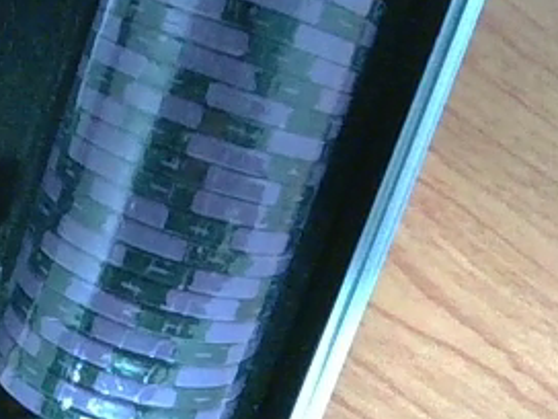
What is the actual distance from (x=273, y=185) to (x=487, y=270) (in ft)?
0.226

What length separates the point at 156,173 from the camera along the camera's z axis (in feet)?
0.350

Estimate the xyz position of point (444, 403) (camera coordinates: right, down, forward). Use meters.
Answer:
(0.033, 0.039, 0.168)

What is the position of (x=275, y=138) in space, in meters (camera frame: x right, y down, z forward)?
(-0.001, -0.010, 0.108)

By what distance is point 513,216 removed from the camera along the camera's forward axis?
16.1 centimetres

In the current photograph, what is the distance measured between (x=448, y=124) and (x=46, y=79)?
7.4 cm

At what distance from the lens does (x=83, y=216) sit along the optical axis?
0.110 m

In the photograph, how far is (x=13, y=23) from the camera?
12.7 centimetres

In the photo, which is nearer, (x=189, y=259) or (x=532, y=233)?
(x=189, y=259)

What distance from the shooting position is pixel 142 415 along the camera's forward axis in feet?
0.368

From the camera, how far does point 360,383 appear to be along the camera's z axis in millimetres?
164

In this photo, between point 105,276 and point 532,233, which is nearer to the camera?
point 105,276

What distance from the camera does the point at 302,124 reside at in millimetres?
109

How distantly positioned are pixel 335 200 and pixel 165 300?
3.6cm

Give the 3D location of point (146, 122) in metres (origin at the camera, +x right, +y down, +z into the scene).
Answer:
(-0.018, -0.012, 0.106)

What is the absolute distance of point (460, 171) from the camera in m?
0.157

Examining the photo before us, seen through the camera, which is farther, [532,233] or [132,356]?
[532,233]

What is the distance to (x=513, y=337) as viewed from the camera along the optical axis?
0.167m

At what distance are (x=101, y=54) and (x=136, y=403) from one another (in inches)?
1.92
